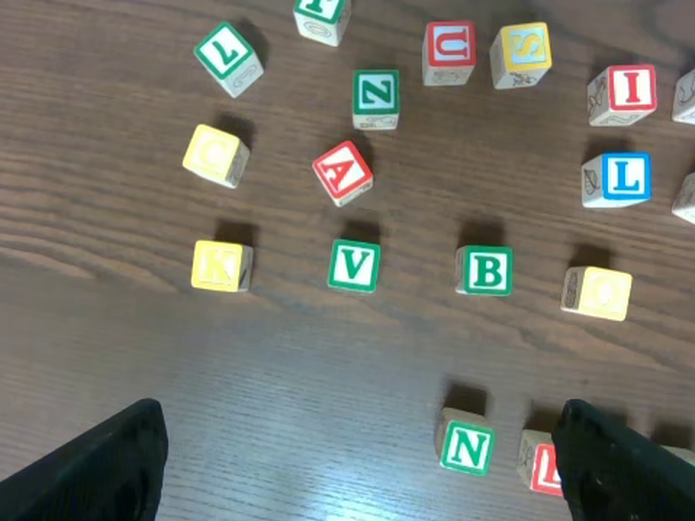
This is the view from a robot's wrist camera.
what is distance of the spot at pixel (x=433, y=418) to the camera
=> about 12.6 in
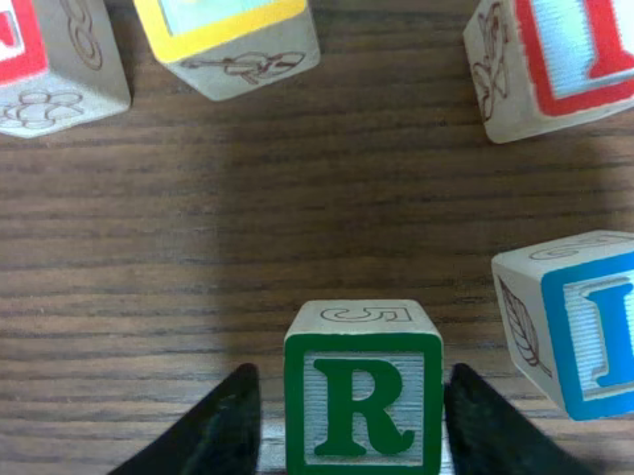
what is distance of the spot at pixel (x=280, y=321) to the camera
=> about 4.4 in
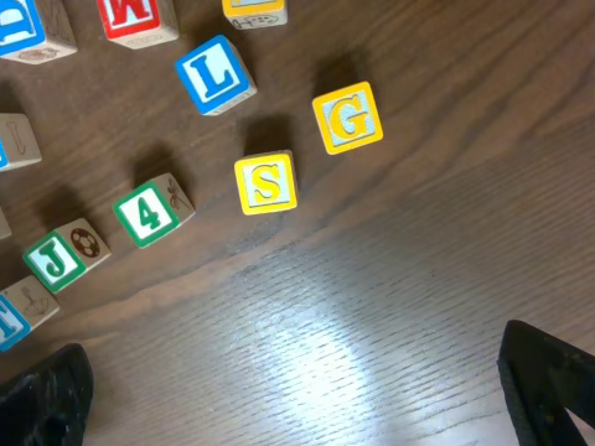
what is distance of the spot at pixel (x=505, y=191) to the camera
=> about 9.5 in
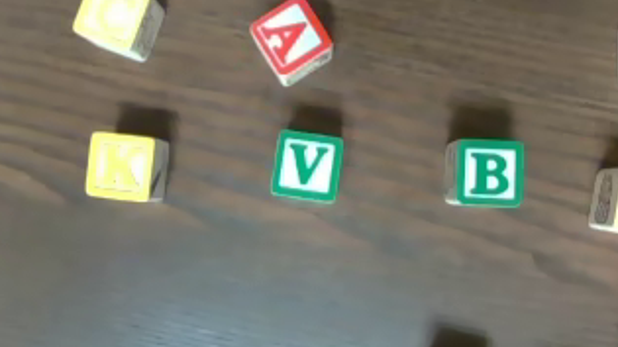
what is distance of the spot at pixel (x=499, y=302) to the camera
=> about 12.6 in
